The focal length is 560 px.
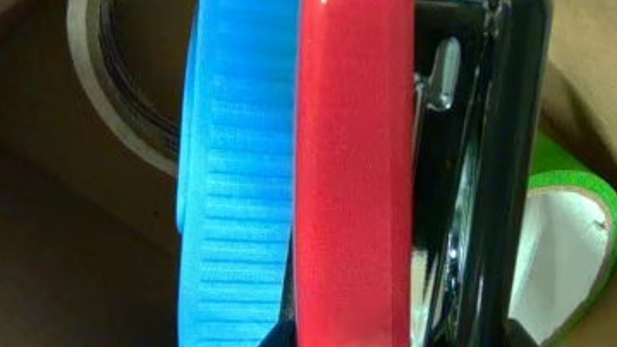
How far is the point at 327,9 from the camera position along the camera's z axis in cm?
6.3

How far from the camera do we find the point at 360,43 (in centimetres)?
6.3

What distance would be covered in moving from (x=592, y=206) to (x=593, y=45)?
0.183 ft

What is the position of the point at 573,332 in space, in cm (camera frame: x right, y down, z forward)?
(8.8, 5.3, 17.5)

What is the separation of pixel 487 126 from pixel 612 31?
50 millimetres

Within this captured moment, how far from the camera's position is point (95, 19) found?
0.149m

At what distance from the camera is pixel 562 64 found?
0.444 ft

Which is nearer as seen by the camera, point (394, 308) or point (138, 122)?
point (394, 308)

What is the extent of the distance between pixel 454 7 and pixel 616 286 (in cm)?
14.3

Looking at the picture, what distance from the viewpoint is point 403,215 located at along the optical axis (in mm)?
69

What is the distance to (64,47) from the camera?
17.1 cm

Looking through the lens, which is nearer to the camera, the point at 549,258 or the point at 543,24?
the point at 543,24

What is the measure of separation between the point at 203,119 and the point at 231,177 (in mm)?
12

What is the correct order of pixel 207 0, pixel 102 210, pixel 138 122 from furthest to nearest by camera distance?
1. pixel 102 210
2. pixel 138 122
3. pixel 207 0

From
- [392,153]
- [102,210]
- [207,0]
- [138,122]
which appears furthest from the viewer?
[102,210]

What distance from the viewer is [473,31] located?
0.242 feet

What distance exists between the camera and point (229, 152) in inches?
4.22

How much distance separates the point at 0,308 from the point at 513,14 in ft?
0.399

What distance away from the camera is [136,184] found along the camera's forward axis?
0.620 feet

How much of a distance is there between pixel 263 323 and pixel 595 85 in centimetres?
9.6

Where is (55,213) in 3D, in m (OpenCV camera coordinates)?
(-0.070, 0.011, 0.172)

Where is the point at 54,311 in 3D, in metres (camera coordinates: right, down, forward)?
(-0.058, 0.032, 0.143)

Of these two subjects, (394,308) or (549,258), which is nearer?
(394,308)
